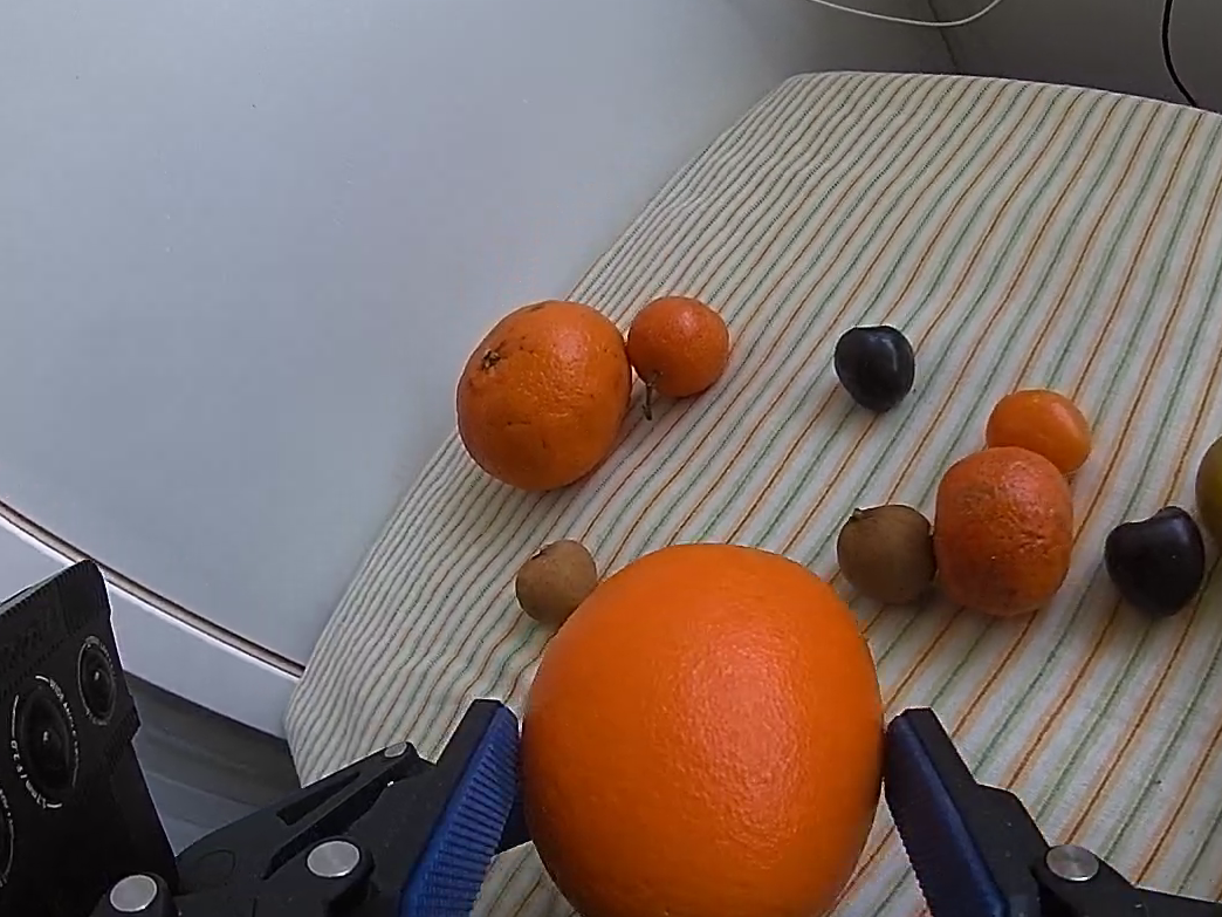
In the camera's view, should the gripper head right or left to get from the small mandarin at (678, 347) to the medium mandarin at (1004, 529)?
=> Right.
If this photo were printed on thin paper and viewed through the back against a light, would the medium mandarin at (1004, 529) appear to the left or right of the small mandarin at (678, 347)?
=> Left.
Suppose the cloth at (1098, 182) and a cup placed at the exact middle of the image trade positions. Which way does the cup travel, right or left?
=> Right.
